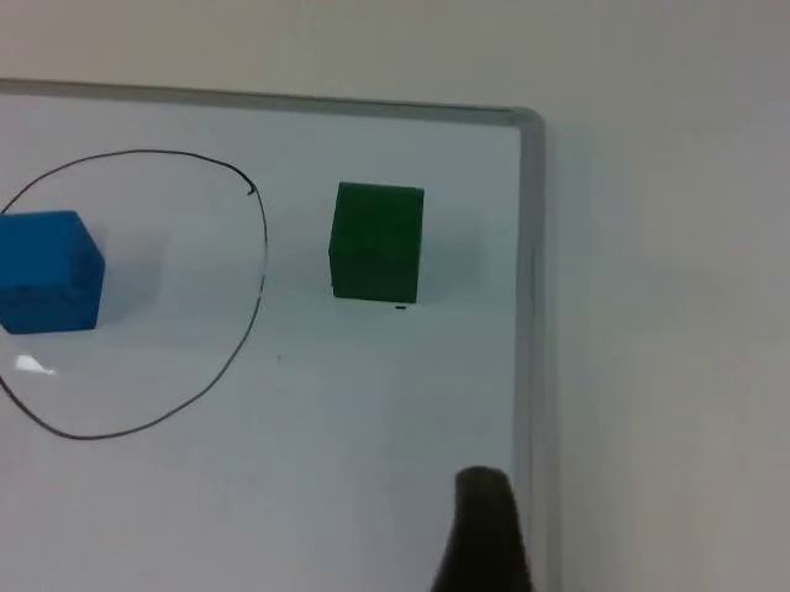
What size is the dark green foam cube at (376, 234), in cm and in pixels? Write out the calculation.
Real size ≈ 6.9 cm
Edges: (371, 300), (380, 185)
Size in the image = √((380 - 371)² + (300 - 185)²) = 115 px
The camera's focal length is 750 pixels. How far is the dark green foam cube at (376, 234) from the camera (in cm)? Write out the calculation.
Distance = focal length × real size / size in the image = 750 × 6.9 / 115 = 45.0 cm
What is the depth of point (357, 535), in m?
0.381
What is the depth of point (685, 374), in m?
0.430
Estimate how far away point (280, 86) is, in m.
0.555
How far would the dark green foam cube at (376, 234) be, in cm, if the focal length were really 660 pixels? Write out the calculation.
Distance = focal length × real size / size in the image = 660 × 6.9 / 115 = 39.6 cm
